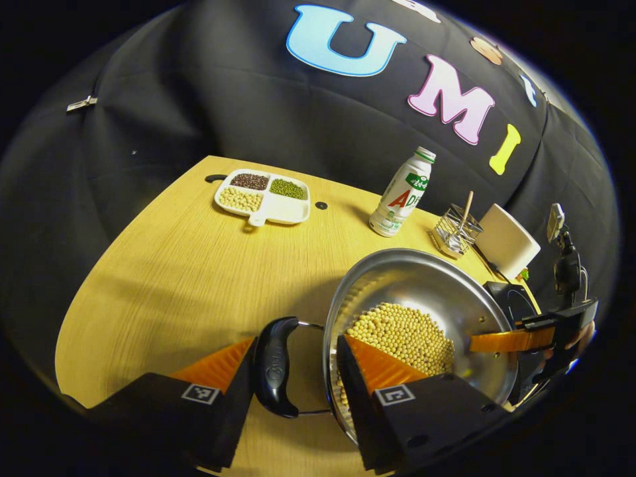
What's the range from the camera to pixel x=289, y=205?
About 0.344 m.
please estimate depth for the table at x=173, y=278
That's 0.180 m.
Tell me the distance from the camera to pixel x=419, y=205.
The camera is 0.724 m from pixel x=419, y=205.
Which of the two, pixel x=328, y=230 or the pot at x=419, y=312, is further from the camera?
It would be pixel x=328, y=230.
I need to know: is pixel x=411, y=379 nearer the camera than pixel x=481, y=234 is?
yep
